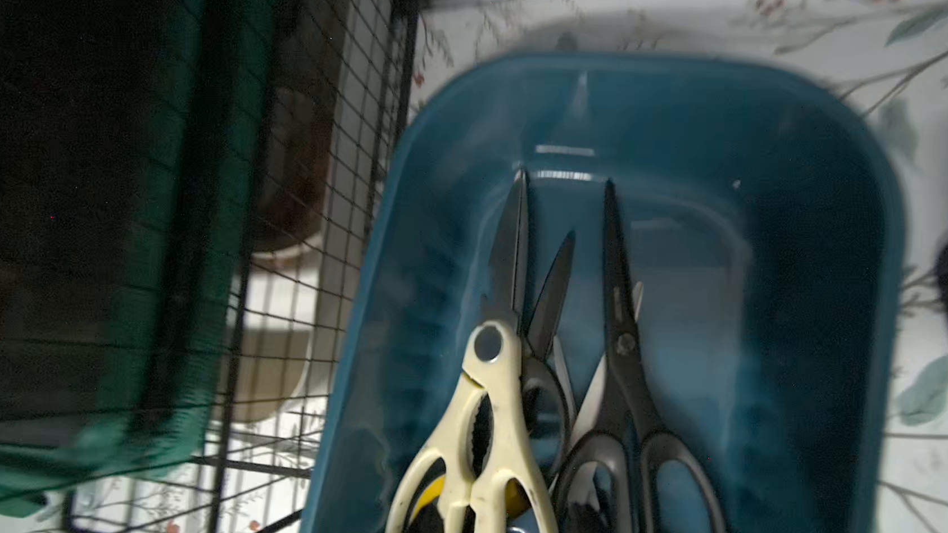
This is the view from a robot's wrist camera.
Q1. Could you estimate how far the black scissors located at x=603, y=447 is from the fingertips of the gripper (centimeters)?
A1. approximately 7.3 cm

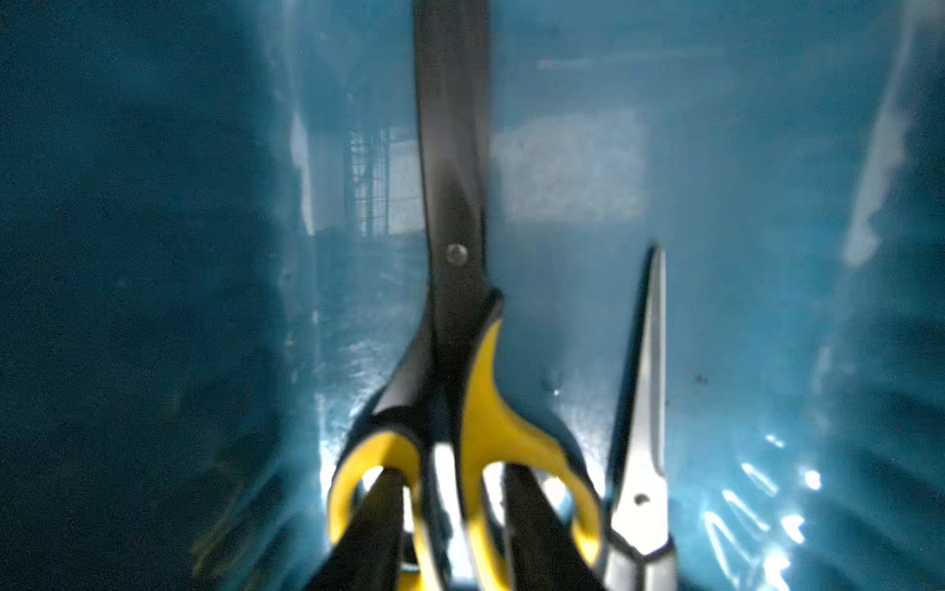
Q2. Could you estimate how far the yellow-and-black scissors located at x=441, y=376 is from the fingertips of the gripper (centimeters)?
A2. approximately 3.4 cm

